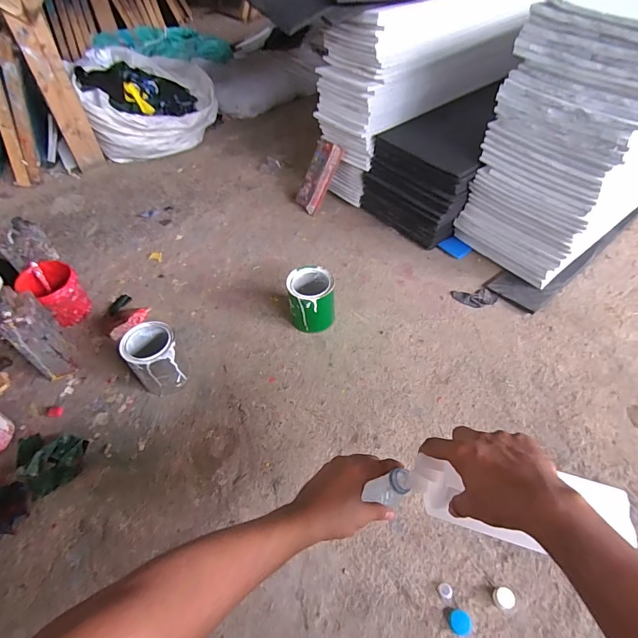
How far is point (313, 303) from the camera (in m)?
0.91
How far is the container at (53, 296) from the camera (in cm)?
99.7
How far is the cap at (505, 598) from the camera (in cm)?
60.8
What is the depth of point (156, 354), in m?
0.81
